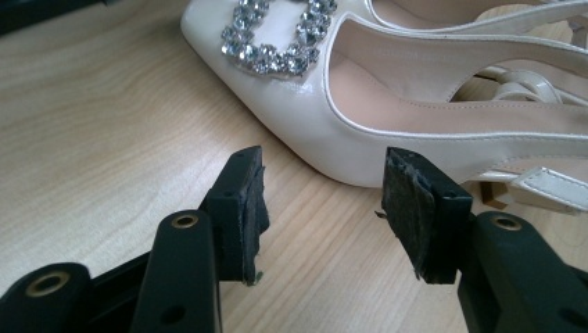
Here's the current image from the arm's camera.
how far the spot at pixel (x=266, y=175) from the spot at pixel (x=113, y=122)
A: 14.1 cm
B: 7.2 cm
B
which is deeper the spot at pixel (x=74, y=146) or the spot at pixel (x=253, y=114)
A: the spot at pixel (x=253, y=114)
B: the spot at pixel (x=74, y=146)
A
The spot at pixel (x=74, y=146) to the spot at pixel (x=2, y=133), how far?
A: 2.4 cm
B: 4.5 cm
A
